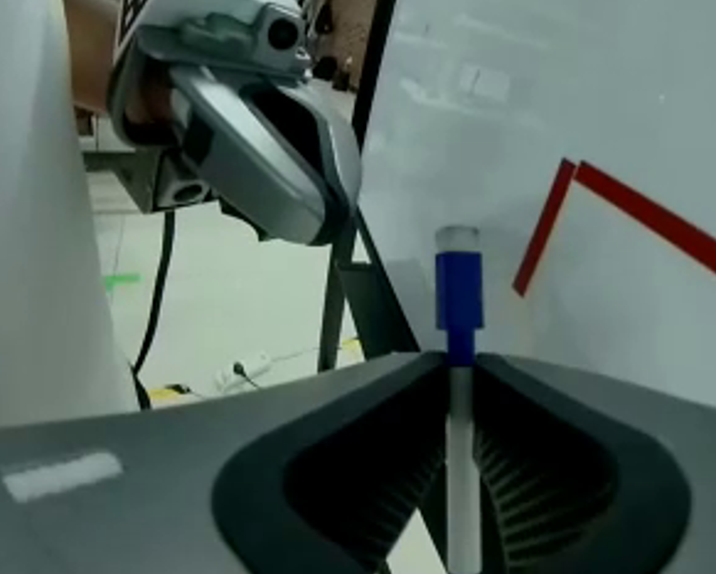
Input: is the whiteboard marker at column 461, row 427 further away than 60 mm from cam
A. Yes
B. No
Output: A
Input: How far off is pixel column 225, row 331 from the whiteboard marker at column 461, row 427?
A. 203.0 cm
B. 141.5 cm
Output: B
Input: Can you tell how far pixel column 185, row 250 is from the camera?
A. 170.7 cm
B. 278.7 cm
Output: A
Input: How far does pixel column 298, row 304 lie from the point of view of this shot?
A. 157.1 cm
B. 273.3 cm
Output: A
